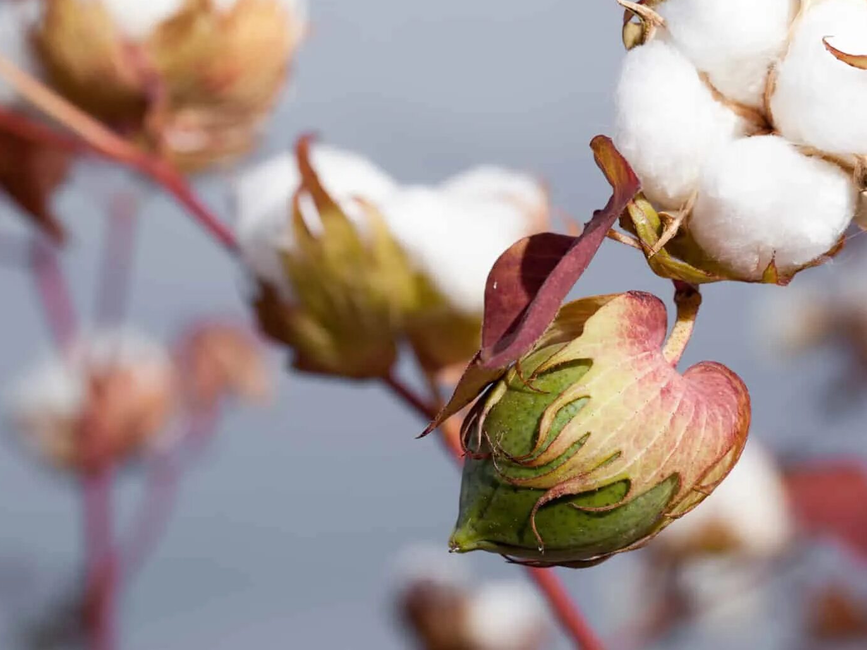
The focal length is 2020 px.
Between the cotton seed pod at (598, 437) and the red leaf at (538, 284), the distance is 2.2 centimeters.
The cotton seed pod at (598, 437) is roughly 2.9 centimeters across.
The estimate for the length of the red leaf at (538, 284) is 4.3 centimeters.
